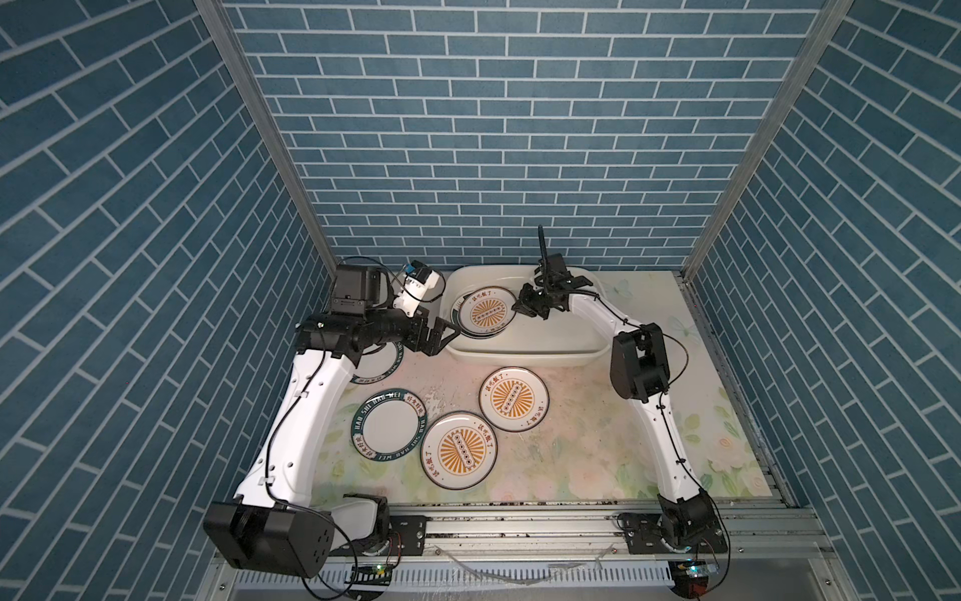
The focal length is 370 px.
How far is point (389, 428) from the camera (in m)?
0.895
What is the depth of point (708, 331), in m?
1.156
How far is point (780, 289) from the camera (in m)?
0.869
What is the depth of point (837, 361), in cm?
72.3
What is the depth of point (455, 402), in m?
0.942
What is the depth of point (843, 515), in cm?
71.4
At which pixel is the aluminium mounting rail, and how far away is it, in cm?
(758, 532), 77.2 cm
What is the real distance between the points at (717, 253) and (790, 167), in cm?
32.5
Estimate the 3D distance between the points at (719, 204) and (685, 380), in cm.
67.6
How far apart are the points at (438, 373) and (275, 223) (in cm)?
56.8
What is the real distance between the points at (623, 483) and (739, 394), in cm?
45.5
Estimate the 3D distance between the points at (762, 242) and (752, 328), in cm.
22.4
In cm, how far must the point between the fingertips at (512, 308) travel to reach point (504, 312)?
2.9
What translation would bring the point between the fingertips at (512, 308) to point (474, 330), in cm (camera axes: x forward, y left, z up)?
-2.1, 10.9, -6.3
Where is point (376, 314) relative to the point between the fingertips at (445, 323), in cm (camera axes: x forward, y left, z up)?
-13.0, 9.2, 2.1
